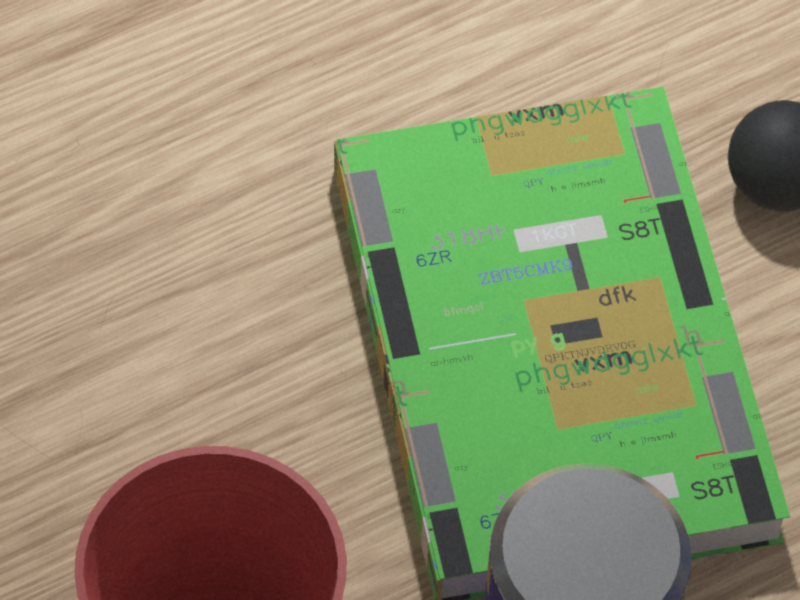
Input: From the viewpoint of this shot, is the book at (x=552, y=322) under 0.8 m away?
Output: no
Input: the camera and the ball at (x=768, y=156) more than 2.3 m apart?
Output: no
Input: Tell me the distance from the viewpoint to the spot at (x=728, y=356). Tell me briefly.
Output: Roughly 1.29 m.
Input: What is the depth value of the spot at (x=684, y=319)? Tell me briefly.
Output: I'd estimate 1.29 m.
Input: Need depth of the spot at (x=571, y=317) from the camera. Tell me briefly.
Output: It's about 1.29 m away.
